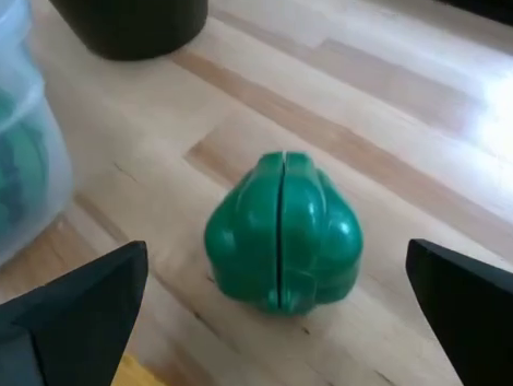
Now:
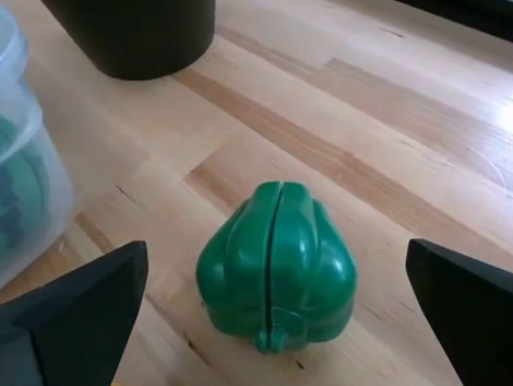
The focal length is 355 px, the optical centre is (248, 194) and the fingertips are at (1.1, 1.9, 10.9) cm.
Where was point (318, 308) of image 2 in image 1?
[327, 268]
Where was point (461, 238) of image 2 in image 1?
[458, 207]
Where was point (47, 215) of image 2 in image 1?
[47, 192]
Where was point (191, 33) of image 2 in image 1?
[184, 14]
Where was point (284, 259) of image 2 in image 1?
[295, 221]
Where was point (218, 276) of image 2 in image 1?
[227, 241]
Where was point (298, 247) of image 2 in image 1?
[307, 209]
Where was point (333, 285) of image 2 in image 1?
[341, 247]
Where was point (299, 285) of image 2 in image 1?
[309, 246]
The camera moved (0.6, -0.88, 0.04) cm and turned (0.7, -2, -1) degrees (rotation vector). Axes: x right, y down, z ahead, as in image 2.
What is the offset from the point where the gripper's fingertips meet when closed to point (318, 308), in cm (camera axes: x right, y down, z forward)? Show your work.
Match in image 1: (327, 268)
Lens distortion: small
Without the rotation = (327, 268) rotated by (-0.7, 2, 1) degrees = (339, 275)
Disparity in y = 275 - 308 = -33 px
Pixels from centre = 275 - 194 = 81 px
Depth = (focal length × move down - pixels from centre × move ahead) / disparity = (355 × (-0.88) - 81 × 0.04) / (-33) = (-312.4 - 3.24) / (-33) = -315.64 / (-33) = 9.6 cm
Right of the camera = (x - centre x) × depth / focal length = (318 - 248) × 9.6 / 355 = 1.9 cm
Down from the camera = (y - centre y) × depth / focal length = (308 - 194) × 9.6 / 355 = 3.1 cm
From the fingertips = (right, down, depth) - fingertips = (1.9, 3.1, 9.6) - (1.1, 1.9, 10.9) = (0.8, 1.2, -1.3) cm
Between the fingers? yes
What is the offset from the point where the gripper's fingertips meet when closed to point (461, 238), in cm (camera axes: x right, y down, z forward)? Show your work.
Match in image 1: (458, 207)
Lens distortion: small
Without the rotation = (458, 207) rotated by (-0.7, 2, 1) degrees = (475, 216)
Disparity in y = 216 - 238 = -22 px
Pixels from centre = 216 - 194 = 22 px
Depth = (focal length × move down - pixels from centre × move ahead) / disparity = (355 × (-0.88) - 22 × 0.04) / (-22) = (-312.4 - 0.88) / (-22) = -313.28 / (-22) = 14.2 cm
Right of the camera = (x - centre x) × depth / focal length = (461 - 248) × 14.2 / 355 = 8.5 cm
Down from the camera = (y - centre y) × depth / focal length = (238 - 194) × 14.2 / 355 = 1.8 cm
From the fingertips = (right, down, depth) - fingertips = (8.5, 1.8, 14.2) - (1.1, 1.9, 10.9) = (7.4, -0.1, 3.3) cm
Between the fingers? no
